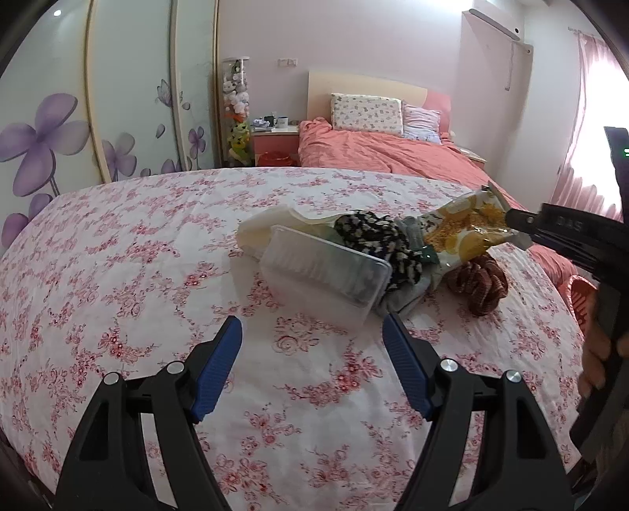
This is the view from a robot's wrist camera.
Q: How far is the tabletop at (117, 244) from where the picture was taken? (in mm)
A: 258 millimetres
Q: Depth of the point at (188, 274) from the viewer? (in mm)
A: 230 millimetres
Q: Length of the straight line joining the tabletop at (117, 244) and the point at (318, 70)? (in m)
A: 2.366 metres
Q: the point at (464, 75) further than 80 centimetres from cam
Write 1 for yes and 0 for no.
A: 1
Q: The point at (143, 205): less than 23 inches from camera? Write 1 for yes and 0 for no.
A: 1
